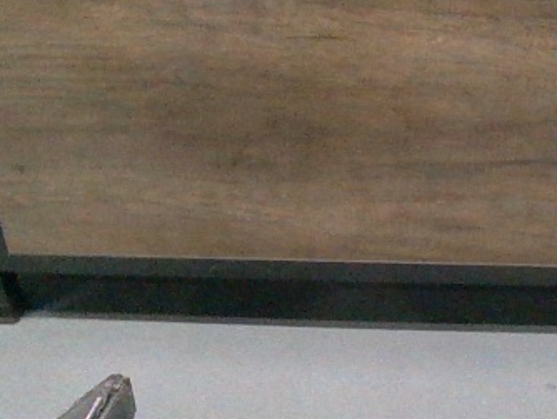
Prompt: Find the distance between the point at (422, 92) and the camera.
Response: ~73.4 centimeters

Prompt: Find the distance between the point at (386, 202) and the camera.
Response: ~80.6 centimeters

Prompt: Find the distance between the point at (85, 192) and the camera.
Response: ~85.9 centimeters

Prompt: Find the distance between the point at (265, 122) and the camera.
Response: ~77.8 centimeters

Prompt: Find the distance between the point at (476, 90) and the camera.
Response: ~72.5 centimeters

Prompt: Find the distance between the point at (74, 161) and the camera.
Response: ~83.7 centimeters

